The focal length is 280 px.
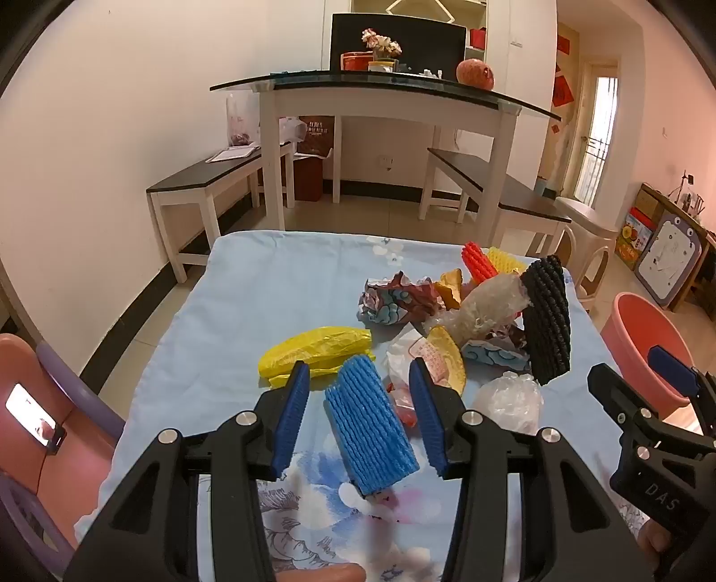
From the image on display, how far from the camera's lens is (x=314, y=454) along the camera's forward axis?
0.171 meters

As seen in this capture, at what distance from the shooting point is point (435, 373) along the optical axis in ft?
0.587

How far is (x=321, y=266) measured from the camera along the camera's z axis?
1.110 ft

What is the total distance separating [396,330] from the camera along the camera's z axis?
27.2 centimetres

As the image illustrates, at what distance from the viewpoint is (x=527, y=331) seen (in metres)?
0.204

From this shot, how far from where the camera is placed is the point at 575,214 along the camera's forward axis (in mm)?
782

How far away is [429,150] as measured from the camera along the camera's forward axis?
135.6 centimetres

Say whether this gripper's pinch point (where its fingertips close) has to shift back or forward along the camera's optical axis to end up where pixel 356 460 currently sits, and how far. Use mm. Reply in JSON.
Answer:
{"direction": "forward", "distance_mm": 25}

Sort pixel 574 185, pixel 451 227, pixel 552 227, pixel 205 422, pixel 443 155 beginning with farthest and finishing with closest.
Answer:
1. pixel 574 185
2. pixel 451 227
3. pixel 443 155
4. pixel 552 227
5. pixel 205 422

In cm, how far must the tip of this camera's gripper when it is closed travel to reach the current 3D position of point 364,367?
5.3

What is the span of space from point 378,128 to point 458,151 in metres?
0.553

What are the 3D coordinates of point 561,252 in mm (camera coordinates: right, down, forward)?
(912, -192, 980)

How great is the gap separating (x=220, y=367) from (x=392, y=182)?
1.839 meters

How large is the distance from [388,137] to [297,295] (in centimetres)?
170.2

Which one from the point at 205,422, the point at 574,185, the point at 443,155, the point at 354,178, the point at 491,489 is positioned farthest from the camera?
the point at 574,185

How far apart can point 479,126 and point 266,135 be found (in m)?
0.542

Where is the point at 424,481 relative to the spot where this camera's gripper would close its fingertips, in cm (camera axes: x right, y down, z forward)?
(4.7, 9.6, 2.7)

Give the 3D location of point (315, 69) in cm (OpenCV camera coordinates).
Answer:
(-27.5, -143.5, 130.3)

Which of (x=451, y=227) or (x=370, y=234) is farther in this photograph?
(x=451, y=227)

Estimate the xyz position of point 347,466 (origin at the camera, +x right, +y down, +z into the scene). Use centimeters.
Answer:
(-0.8, 12.0, 16.6)

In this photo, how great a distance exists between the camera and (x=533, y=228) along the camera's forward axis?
29.42 inches

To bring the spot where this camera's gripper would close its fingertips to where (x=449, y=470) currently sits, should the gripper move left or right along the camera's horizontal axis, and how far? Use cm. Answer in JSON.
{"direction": "right", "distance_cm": 2.6}

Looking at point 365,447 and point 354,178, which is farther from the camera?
point 354,178

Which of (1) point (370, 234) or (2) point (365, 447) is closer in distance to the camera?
(2) point (365, 447)

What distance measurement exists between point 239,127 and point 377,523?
5.717 ft

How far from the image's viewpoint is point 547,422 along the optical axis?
0.185m

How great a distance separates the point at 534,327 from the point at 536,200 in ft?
2.884
